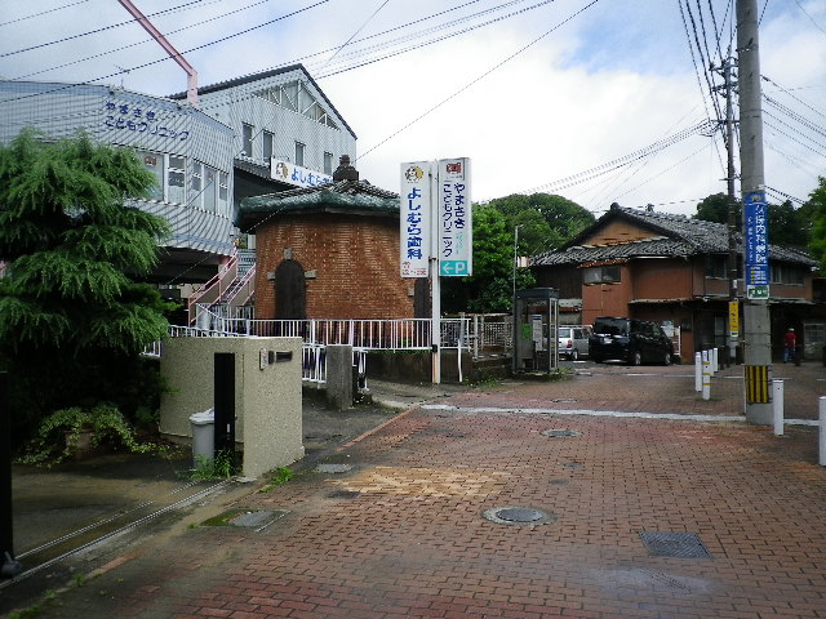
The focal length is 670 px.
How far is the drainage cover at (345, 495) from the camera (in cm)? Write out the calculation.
Opposite edges: (329, 493), (358, 495)
Physical span ≈ 27.0 cm
Apparent span = √((358 - 329)² + (495 - 493)²) = 29 px
Depth = focal length · physical span / apparent span = 670 · 27.0 / 29 = 623.8 cm
